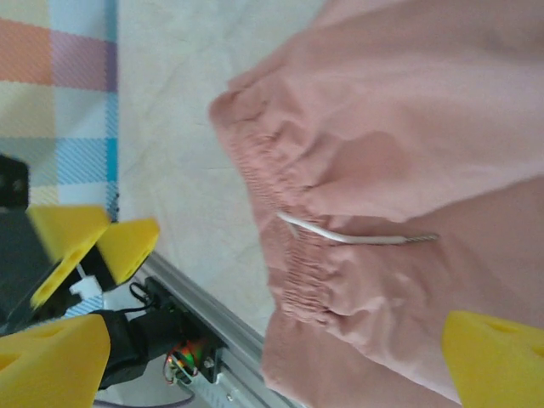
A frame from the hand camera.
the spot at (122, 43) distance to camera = 519 mm
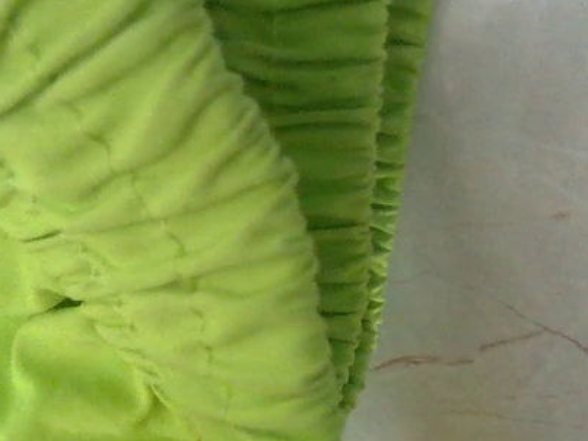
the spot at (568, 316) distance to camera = 85 mm
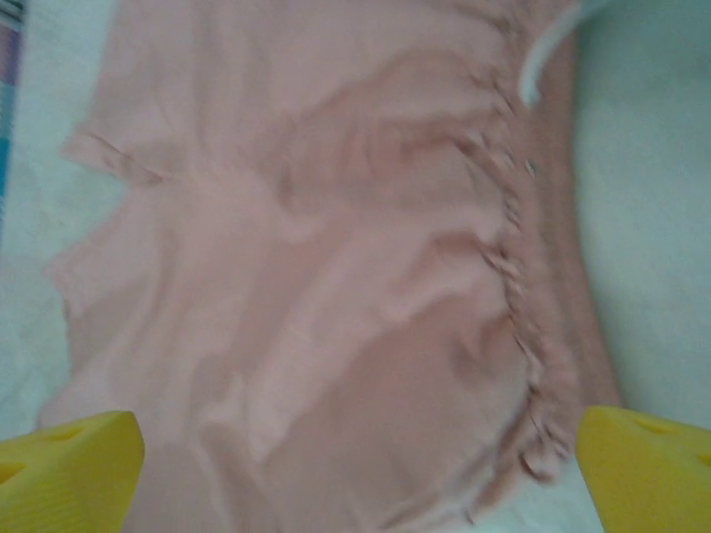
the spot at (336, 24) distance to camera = 326 mm
